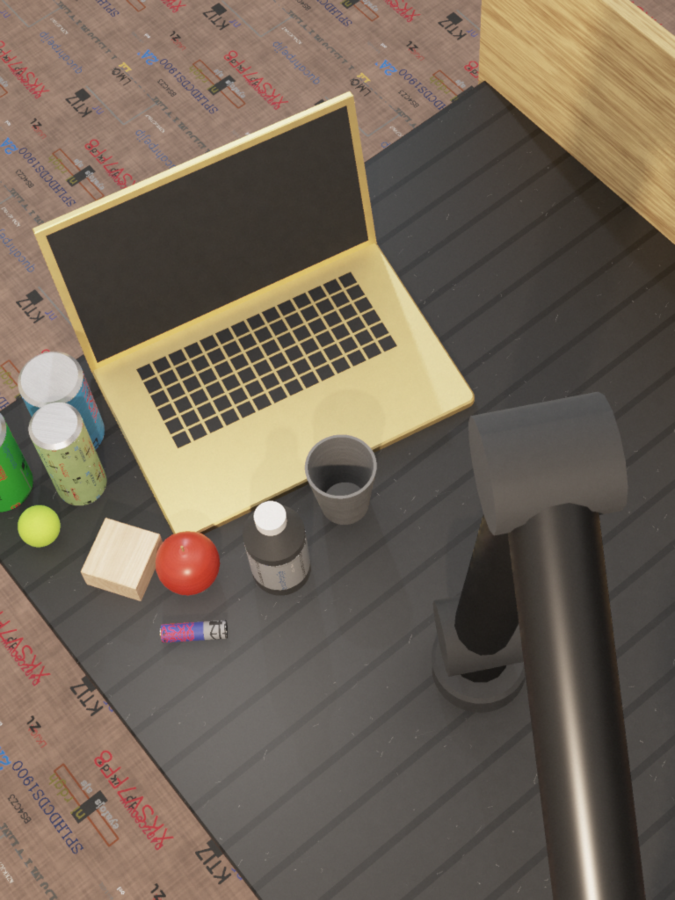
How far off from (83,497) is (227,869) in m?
0.913

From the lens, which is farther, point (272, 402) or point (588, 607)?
point (272, 402)

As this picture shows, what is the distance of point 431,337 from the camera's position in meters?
1.641

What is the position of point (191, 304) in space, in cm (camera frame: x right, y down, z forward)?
(-15.9, -15.8, 164.0)

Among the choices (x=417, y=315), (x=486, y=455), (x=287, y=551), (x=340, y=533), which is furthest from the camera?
(x=417, y=315)

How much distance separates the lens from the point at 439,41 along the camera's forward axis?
9.832 ft

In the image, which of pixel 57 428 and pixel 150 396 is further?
pixel 150 396

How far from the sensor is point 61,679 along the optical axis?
2.415 meters

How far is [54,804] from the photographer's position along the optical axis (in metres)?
2.321

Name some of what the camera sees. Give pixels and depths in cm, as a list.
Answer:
- cup (341, 476): 156.5 cm
- battery (193, 631): 149.1 cm

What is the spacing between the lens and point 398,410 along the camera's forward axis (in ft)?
5.251

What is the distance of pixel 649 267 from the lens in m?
1.682

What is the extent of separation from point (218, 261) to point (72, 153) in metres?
1.410

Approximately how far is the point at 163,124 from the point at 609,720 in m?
2.274

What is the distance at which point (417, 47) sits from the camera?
9.819 feet

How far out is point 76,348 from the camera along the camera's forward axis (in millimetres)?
2707

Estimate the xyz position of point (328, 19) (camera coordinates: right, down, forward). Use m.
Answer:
(-0.019, -0.868, 3.040)

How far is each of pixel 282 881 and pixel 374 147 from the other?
178.8 centimetres
